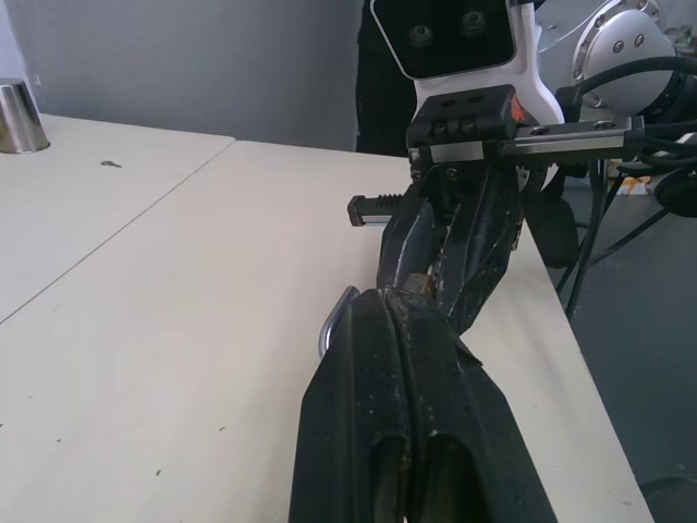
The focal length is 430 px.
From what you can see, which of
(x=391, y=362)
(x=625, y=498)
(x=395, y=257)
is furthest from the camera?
(x=625, y=498)

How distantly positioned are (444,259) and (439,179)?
0.047m

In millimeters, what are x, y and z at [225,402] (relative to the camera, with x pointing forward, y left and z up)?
(230, 66, -75)

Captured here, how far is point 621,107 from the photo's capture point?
23.5 centimetres

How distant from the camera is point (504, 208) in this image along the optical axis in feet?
0.448

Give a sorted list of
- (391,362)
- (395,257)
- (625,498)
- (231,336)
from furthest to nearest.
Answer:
(231,336), (625,498), (395,257), (391,362)

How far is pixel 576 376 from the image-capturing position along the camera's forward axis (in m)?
0.267

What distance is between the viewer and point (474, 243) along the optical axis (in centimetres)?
12.0

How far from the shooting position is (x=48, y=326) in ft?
0.885

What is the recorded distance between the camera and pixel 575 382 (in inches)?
10.33

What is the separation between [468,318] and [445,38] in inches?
3.61

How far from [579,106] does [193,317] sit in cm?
25.1

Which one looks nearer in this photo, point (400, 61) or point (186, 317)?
point (400, 61)

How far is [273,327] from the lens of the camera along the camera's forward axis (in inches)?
11.16

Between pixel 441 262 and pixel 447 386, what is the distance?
0.059 meters

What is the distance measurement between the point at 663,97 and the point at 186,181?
1.414ft

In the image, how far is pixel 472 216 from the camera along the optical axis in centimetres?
12.9

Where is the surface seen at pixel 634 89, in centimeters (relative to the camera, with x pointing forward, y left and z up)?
(22.8, -15.3, 9.3)

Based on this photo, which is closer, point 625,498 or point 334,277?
point 625,498

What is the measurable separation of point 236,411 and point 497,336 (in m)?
0.176

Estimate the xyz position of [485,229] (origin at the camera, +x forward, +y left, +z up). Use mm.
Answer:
(125, -40, 10)

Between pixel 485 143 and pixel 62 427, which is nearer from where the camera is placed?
pixel 485 143

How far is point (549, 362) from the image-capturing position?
276mm
